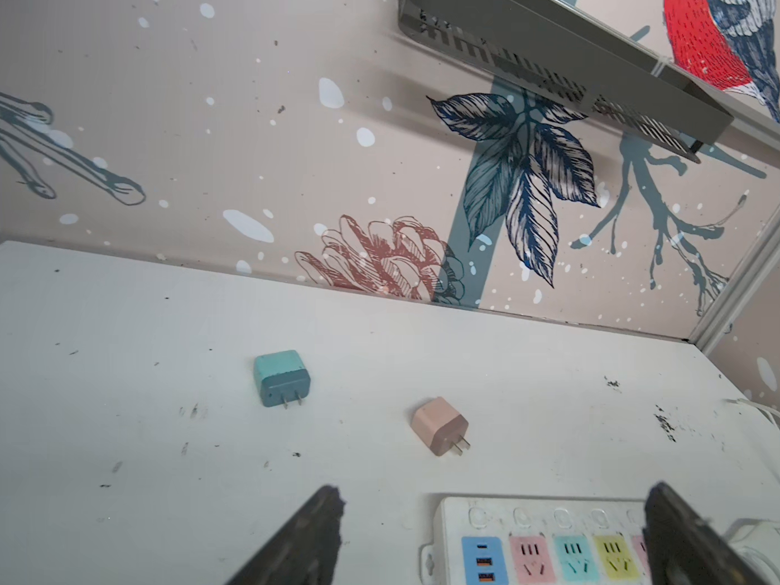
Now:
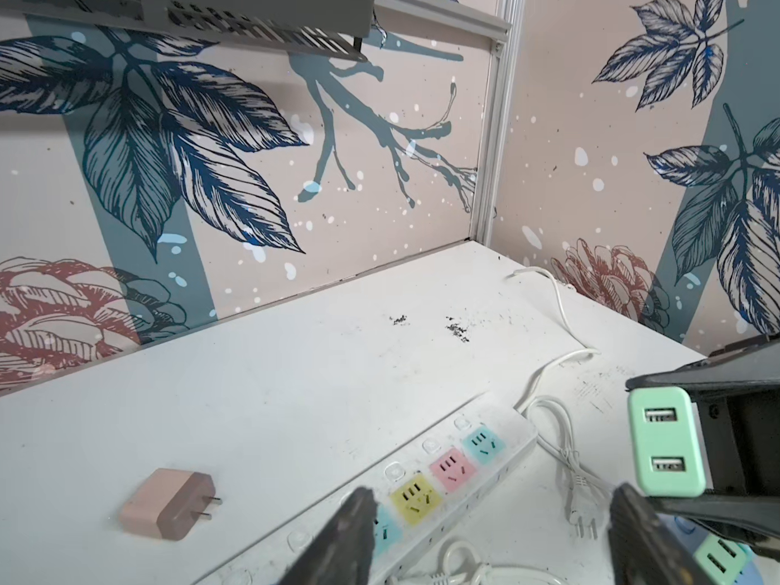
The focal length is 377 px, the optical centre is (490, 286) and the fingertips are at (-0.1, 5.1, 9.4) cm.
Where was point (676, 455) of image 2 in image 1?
out of view
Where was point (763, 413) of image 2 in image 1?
out of view
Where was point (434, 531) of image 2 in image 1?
out of view
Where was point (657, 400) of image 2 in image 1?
out of view
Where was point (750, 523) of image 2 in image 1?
out of view
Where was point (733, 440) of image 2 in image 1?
out of view
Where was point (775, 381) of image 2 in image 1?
out of view
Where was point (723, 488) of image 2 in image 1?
out of view
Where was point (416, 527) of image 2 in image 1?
[613, 582]
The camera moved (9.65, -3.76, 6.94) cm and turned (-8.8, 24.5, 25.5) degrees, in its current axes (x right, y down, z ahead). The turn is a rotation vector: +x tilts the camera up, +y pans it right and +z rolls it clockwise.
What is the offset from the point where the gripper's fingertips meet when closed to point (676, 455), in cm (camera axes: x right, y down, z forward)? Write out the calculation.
Same point in image 1: out of view, so can't triangulate
Estimated depth ≈ 15.2 cm
Right of the camera ≈ 7.5 cm
Down from the camera ≈ 6.4 cm
Offset = (right, down, depth) - fingertips = (7.5, 6.4, 15.2) - (-0.1, 5.1, 9.4) = (7.6, 1.3, 5.8) cm
Between the fingers? no
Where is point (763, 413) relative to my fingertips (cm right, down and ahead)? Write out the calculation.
Same point in image 1: out of view, so can't triangulate
Estimated depth ≈ 19.2 cm
Right of the camera ≈ 13.9 cm
Down from the camera ≈ 6.1 cm
Offset = (right, down, depth) - fingertips = (13.9, 6.1, 19.2) - (-0.1, 5.1, 9.4) = (14.0, 1.0, 9.8) cm
Between the fingers? no
